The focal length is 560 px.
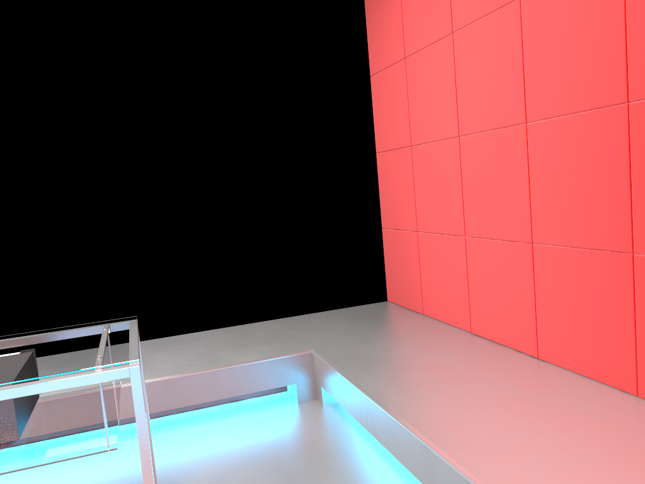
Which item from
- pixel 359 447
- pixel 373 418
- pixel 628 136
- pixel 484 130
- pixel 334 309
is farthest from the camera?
pixel 334 309

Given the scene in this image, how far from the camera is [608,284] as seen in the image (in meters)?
1.99

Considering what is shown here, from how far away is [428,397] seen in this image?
2.08 meters

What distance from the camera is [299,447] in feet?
7.62

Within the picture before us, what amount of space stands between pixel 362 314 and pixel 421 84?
1.41 m

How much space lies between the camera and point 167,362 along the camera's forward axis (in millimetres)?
2825

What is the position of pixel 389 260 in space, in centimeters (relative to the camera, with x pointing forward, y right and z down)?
(370, 44, 12)

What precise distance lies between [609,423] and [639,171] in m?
0.81

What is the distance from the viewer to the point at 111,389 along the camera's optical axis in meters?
1.79

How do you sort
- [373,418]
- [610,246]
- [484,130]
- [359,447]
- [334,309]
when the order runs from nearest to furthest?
[610,246], [373,418], [359,447], [484,130], [334,309]

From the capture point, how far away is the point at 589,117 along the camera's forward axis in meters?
1.98

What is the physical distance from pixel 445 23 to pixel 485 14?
338 mm

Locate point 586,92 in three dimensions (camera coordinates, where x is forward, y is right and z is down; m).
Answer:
(1.99, 0.94, -0.53)

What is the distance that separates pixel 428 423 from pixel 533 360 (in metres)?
0.77

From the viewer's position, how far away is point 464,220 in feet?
9.23

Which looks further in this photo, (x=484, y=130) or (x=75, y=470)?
(x=484, y=130)

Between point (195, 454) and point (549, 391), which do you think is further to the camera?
point (195, 454)

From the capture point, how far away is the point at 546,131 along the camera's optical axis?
2.20 m

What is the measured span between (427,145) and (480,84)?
0.57 m

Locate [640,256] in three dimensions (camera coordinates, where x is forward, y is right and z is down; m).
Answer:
(1.85, 1.06, 0.05)

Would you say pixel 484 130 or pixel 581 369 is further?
pixel 484 130

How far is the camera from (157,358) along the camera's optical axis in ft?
9.58

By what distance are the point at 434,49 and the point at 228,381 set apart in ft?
6.45
